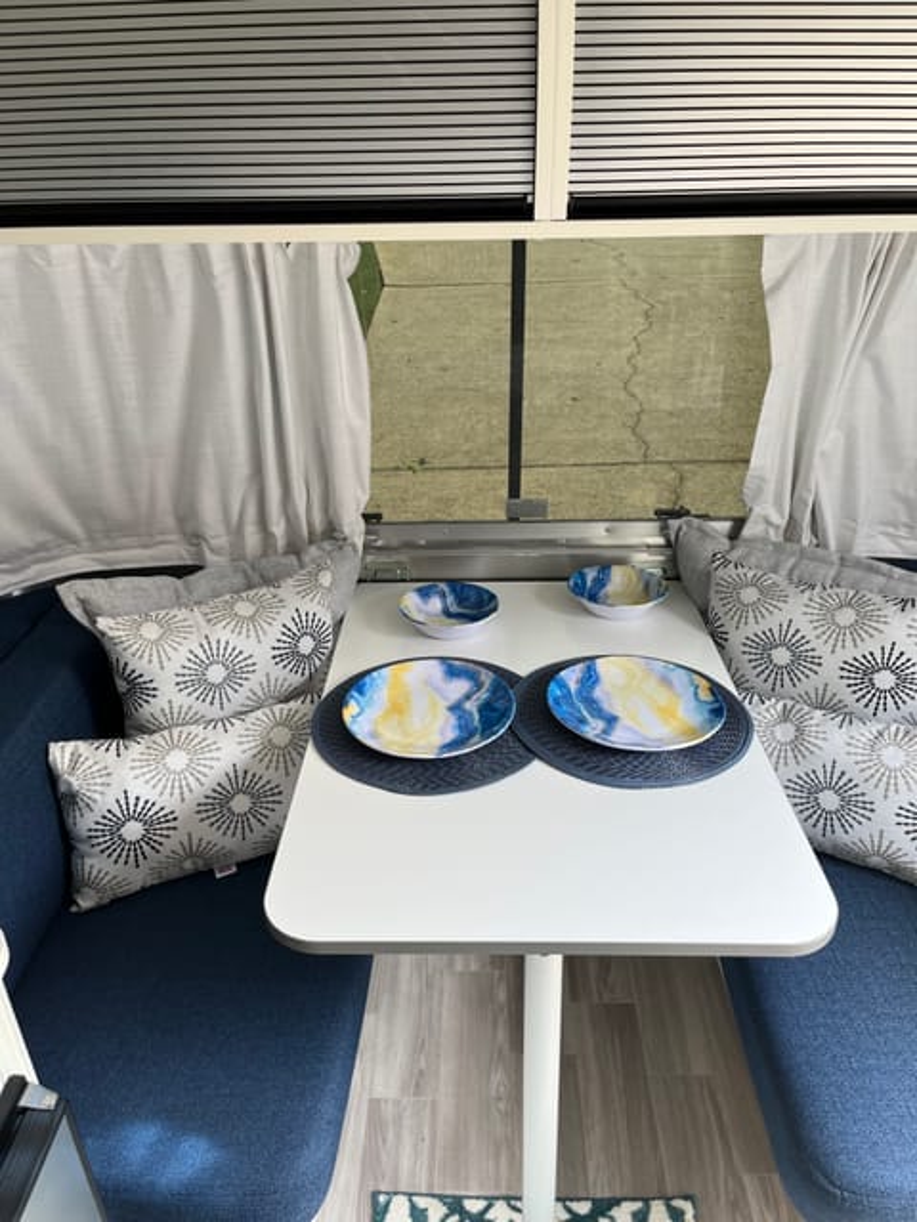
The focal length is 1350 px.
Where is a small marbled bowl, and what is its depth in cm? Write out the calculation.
Location: (618, 590)
Edges: (568, 587), (667, 592)
Size in pixels = sqrt((667 - 568)**2 + (592 - 587)**2) = 99 px
Physical size ~ 17.2 cm
Depth = focal length * physical size / size in pixels = 1350 * 17.2 / 99 = 234.5 cm
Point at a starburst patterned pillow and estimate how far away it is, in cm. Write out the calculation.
Location: (176, 799)
Edges: (71, 841), (308, 739)
Size in pixels = sqrt((308 - 71)**2 + (841 - 739)**2) = 258 px
Physical size ~ 38.7 cm
Depth = focal length * physical size / size in pixels = 1350 * 38.7 / 258 = 202.5 cm
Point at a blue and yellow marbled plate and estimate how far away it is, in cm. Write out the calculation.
Location: (637, 703)
Edges: (547, 694), (725, 713)
Size in pixels = sqrt((725 - 547)**2 + (713 - 694)**2) = 179 px
Physical size ~ 26.5 cm
Depth = focal length * physical size / size in pixels = 1350 * 26.5 / 179 = 199.9 cm
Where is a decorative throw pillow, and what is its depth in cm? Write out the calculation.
Location: (214, 583)
Edges: (65, 602), (356, 568)
Size in pixels = sqrt((356 - 65)**2 + (602 - 568)**2) = 293 px
Physical size ~ 49.2 cm
Depth = focal length * physical size / size in pixels = 1350 * 49.2 / 293 = 226.7 cm
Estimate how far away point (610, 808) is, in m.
1.833
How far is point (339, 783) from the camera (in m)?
1.888
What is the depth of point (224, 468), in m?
2.384
